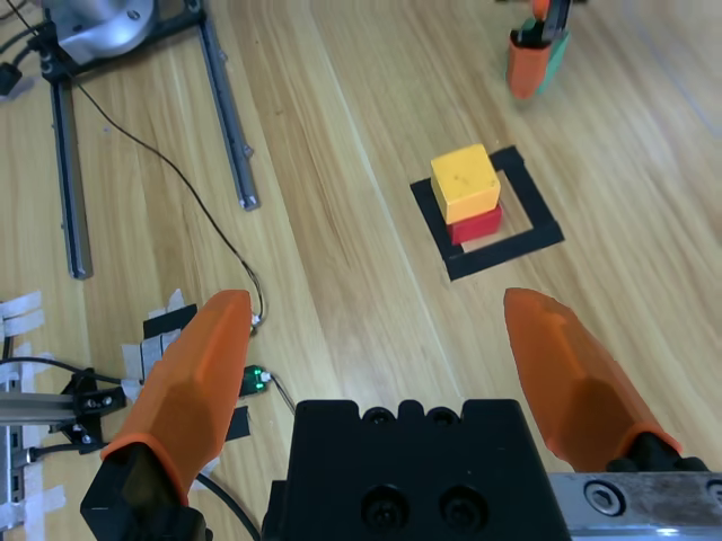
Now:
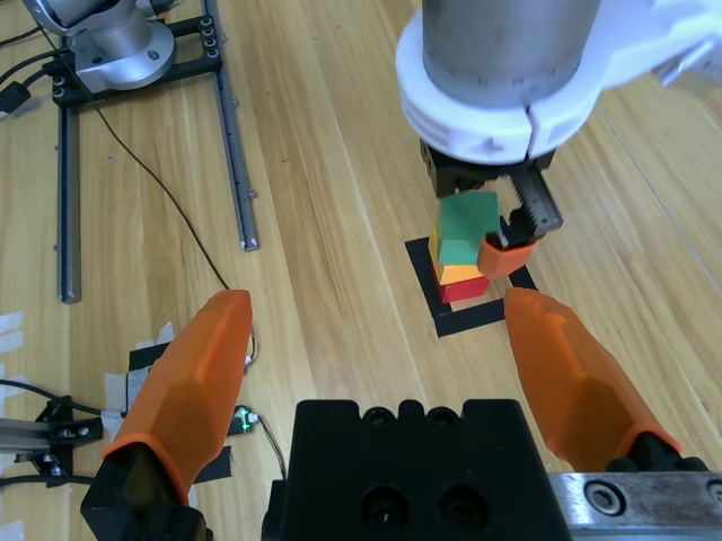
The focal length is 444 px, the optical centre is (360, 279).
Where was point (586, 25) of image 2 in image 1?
out of view
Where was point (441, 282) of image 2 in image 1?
[448, 221]
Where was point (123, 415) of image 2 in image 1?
[141, 383]
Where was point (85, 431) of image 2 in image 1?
[108, 400]
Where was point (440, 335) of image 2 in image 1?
[452, 278]
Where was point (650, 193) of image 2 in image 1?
[684, 101]
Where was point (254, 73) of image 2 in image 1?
[240, 23]
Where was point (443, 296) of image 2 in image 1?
[453, 237]
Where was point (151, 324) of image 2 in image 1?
[161, 292]
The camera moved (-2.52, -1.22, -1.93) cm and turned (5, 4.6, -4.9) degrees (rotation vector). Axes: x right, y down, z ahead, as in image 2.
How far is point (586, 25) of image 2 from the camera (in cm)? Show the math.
Same point in image 1: out of view, so can't triangulate
Depth ≈ 15.9 cm
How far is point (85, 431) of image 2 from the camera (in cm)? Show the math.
Same point in image 1: (108, 400)
Lens distortion: small
With the camera's turn undone = (108, 400) rotated by (-5, -4.6, 4.9) degrees = (39, 425)
Shift in x = 39 − 85 = -46 px
Pixels from centre = 39 − 360 = -321 px
Depth = (focal length × move right − pixels from centre × move ahead) / shift = (444 × (-2.52) − (-321) × (-1.93)) / (-46) = (-1118.88 − 619.53) / (-46) = -1738.41 / (-46) = 37.8 cm
